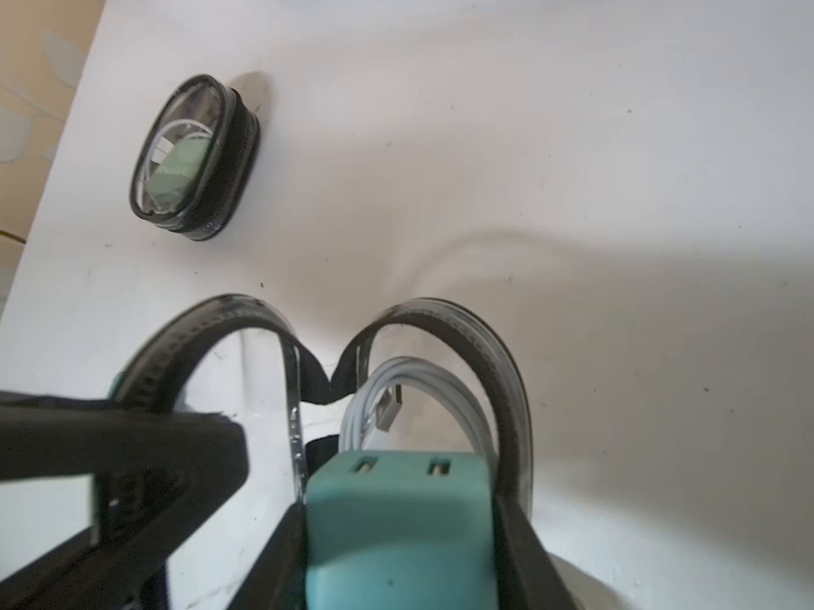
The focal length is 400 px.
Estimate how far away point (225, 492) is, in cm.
10.1
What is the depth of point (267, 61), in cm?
30.5
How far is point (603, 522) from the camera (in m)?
0.148
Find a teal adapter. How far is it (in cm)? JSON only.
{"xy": [403, 602], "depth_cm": 7.6}
